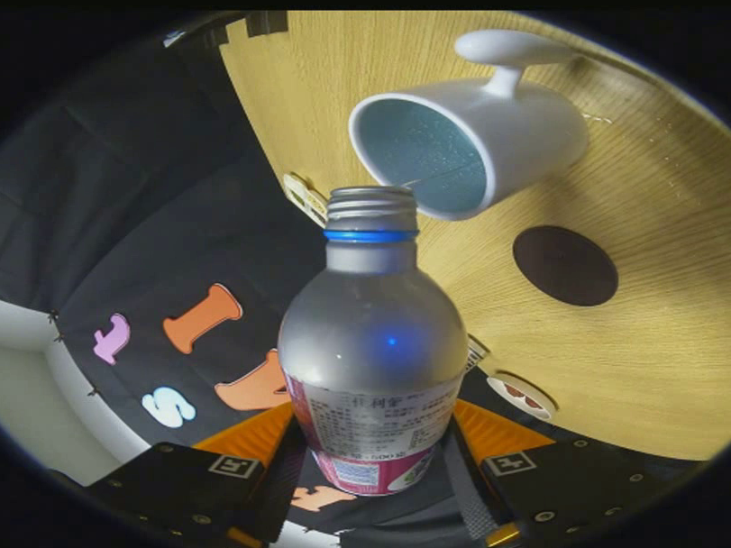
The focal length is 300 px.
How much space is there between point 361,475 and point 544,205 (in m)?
0.167

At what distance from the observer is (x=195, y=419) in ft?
1.893

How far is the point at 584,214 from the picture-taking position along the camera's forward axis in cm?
11.1

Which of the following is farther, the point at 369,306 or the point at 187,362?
the point at 187,362

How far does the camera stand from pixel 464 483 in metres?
0.068

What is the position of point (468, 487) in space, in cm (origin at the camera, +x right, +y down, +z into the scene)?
(3.3, 7.5, 6.4)

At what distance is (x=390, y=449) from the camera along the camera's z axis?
83mm

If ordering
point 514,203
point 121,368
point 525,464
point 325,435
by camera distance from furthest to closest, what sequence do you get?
point 121,368 → point 514,203 → point 325,435 → point 525,464

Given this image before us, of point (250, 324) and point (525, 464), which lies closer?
point (525, 464)

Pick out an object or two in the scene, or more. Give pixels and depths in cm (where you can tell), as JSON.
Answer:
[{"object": "dark round coaster", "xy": [565, 267]}, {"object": "light floor", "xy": [22, 386]}, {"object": "wooden table", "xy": [680, 342]}, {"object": "silver bottle", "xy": [370, 342], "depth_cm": 7.4}, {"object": "white cup", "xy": [473, 139]}]

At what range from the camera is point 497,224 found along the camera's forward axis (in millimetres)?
175

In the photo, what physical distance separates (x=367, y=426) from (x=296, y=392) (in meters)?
0.026

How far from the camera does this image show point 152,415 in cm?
55.2

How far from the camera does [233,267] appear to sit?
0.647 m

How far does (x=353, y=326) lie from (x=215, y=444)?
2.97 inches

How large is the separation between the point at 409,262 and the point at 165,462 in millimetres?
107

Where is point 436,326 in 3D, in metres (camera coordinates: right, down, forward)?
(0.020, 0.017, 0.081)

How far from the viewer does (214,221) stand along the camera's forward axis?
65.0 centimetres
